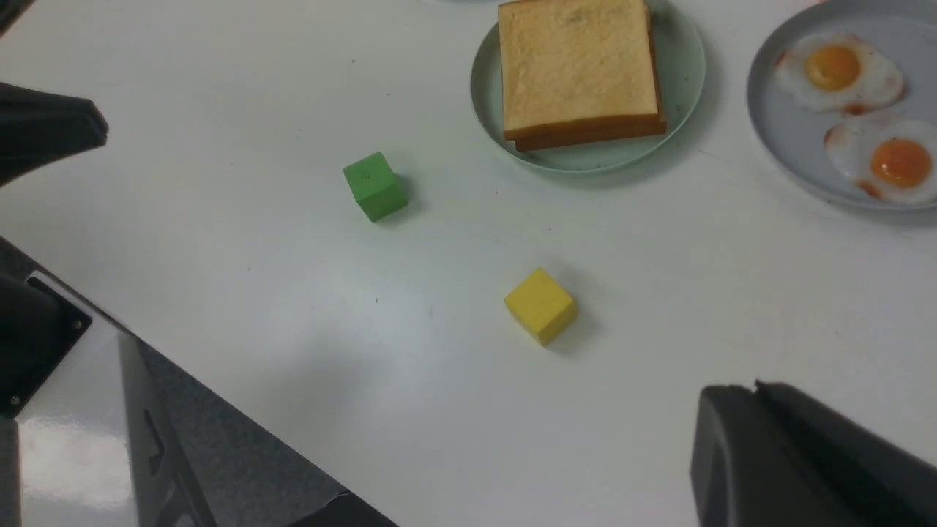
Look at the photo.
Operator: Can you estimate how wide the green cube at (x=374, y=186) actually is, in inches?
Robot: Approx. 1.4 in.
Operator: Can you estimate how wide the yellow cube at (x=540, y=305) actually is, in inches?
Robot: Approx. 1.8 in.
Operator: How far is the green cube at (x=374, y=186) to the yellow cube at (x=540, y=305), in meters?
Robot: Approx. 0.164 m.
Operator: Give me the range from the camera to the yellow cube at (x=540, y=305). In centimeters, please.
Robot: Approx. 45.5 cm.
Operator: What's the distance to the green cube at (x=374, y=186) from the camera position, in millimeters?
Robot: Approx. 515 mm.
